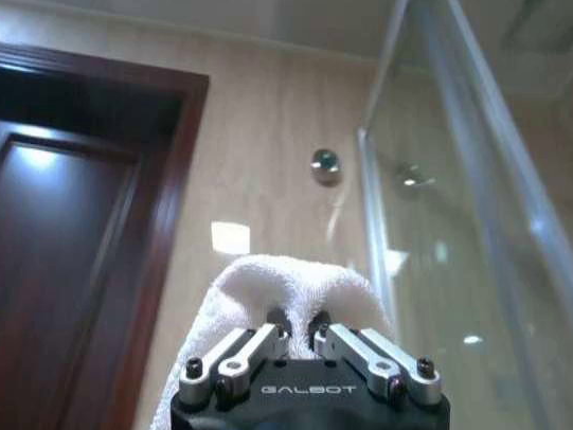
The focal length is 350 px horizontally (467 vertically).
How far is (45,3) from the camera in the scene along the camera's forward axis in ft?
4.289

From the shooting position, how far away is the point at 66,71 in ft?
3.661

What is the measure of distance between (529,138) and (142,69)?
1.384m

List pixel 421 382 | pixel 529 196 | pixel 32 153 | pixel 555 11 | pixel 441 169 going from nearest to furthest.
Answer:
1. pixel 421 382
2. pixel 529 196
3. pixel 441 169
4. pixel 555 11
5. pixel 32 153

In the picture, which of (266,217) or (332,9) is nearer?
(266,217)

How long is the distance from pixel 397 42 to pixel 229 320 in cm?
90.6

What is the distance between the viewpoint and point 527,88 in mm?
1337

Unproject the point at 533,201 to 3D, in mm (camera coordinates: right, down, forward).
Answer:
(303, -12, 424)

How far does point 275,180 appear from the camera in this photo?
3.441 ft

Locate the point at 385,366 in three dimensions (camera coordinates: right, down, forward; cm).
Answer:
(3.9, 4.5, 13.8)

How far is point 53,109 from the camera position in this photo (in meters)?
1.165

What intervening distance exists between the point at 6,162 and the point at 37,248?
299mm

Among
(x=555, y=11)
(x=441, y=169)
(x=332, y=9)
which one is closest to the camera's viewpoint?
(x=441, y=169)

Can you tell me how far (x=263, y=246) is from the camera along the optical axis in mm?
930

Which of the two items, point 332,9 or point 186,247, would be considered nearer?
point 186,247

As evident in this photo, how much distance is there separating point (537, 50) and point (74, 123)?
149.3 centimetres

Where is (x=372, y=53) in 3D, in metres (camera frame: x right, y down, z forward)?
(0.346, -0.488, 1.379)

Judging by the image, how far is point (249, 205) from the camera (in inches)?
39.00

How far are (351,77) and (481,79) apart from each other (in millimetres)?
851

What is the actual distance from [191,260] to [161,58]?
676 millimetres

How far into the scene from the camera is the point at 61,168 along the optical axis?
1085 mm

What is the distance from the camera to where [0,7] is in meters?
1.263

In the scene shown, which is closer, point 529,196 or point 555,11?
point 529,196
